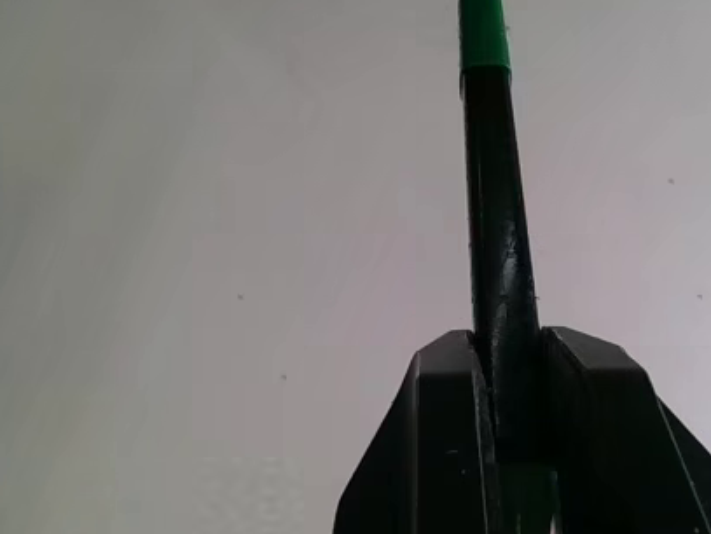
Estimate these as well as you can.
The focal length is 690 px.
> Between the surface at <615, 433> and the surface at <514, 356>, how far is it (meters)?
0.024 meters.
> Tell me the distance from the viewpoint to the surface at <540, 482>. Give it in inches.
3.1 inches.
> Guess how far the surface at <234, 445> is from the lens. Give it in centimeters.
16.3 centimeters.
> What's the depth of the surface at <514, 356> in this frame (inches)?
3.5 inches.
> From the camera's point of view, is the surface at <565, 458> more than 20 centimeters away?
Nope.
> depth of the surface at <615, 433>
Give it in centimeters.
6.6 centimeters.
